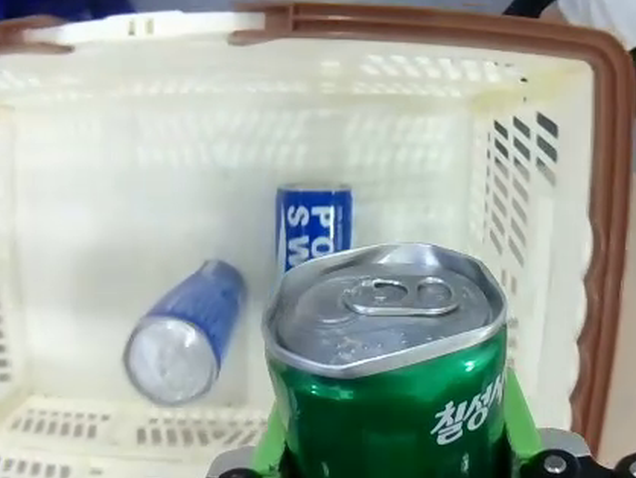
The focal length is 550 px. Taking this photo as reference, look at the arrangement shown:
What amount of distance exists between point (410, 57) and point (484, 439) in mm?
174

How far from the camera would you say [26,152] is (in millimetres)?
391

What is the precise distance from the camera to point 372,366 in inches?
3.95

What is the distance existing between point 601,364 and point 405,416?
5.79 inches

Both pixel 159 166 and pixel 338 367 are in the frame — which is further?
pixel 159 166

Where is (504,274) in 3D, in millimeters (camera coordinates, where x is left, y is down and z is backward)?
(-112, 21, -320)

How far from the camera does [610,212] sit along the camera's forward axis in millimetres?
200

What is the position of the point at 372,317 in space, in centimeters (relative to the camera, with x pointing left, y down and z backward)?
(-1.1, 1.6, -11.3)

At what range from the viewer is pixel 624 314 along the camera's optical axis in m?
0.412

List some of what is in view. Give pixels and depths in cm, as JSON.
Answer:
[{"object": "blue can", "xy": [314, 229], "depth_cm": 35.4}, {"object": "green can", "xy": [390, 423], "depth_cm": 10.1}]

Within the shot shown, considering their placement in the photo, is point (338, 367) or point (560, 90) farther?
point (560, 90)

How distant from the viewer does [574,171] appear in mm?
220

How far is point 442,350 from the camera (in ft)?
0.330

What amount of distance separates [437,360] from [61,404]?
15.72 inches

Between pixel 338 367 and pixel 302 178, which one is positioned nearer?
pixel 338 367

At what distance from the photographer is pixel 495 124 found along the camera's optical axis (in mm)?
337

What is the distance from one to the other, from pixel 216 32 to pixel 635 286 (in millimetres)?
388

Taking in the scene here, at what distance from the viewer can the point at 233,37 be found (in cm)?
20.1
